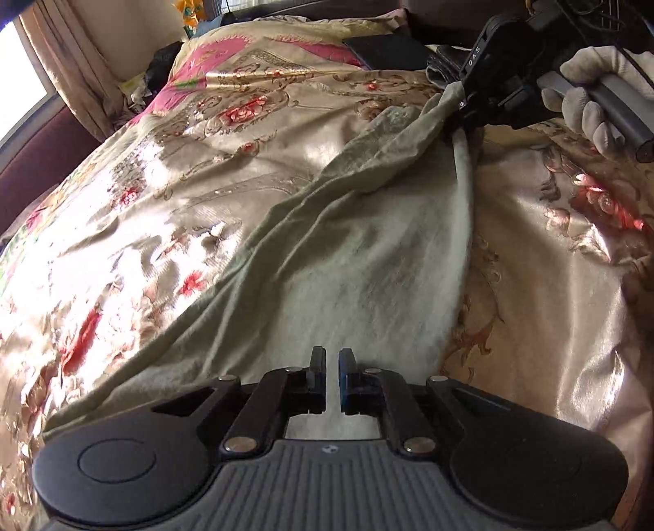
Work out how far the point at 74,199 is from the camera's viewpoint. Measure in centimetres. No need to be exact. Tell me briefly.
Depth: 52 cm.
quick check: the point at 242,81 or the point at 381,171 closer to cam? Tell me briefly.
Closer: the point at 381,171
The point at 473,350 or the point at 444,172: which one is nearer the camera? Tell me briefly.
That's the point at 473,350.
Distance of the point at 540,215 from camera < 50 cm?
Yes
